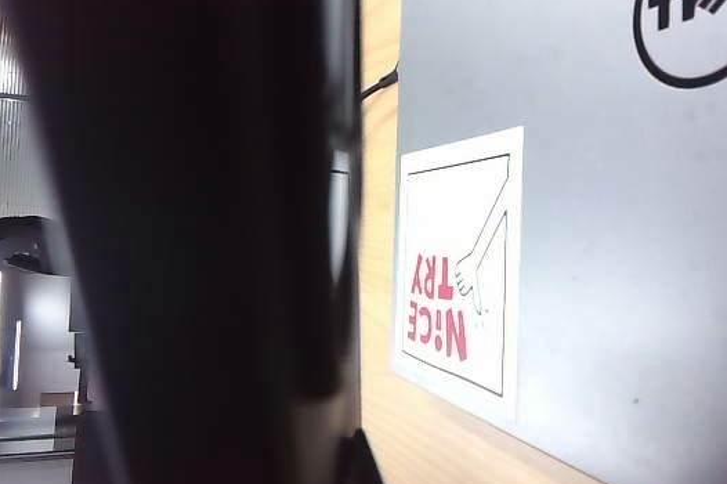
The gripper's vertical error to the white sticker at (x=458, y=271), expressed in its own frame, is 5 cm down.
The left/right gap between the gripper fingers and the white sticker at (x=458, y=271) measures 3 cm to the right.
